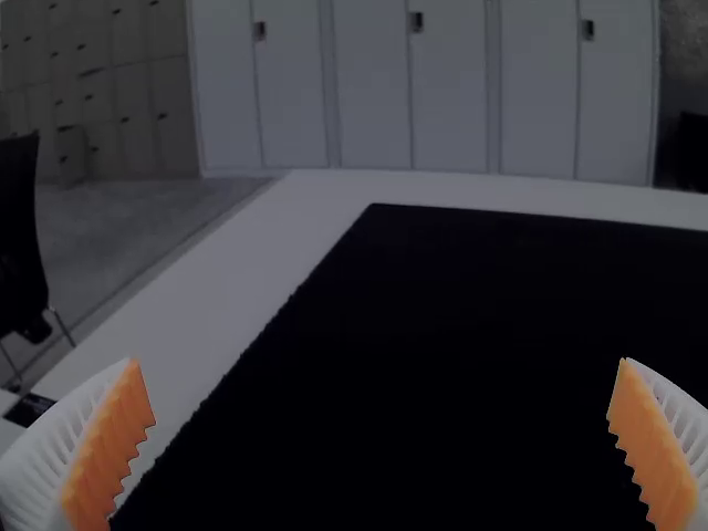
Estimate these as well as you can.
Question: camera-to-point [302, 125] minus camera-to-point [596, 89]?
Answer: 0.55 m.

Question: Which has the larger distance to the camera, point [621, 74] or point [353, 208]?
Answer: Point [621, 74].

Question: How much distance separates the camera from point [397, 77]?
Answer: 3.39 m.

